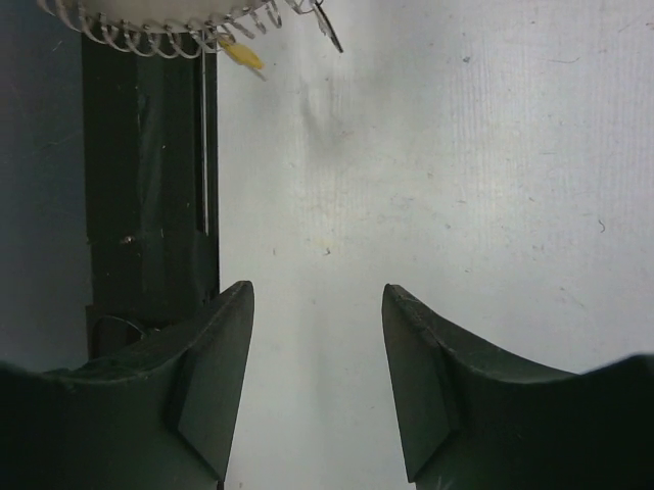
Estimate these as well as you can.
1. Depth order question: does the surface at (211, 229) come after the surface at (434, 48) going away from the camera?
yes
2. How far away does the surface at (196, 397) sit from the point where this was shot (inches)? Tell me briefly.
Roughly 3.3 in.
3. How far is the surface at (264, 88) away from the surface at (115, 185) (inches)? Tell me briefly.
Best guess: 7.3 in.
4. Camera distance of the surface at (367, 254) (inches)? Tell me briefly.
I'd say 13.4 in.
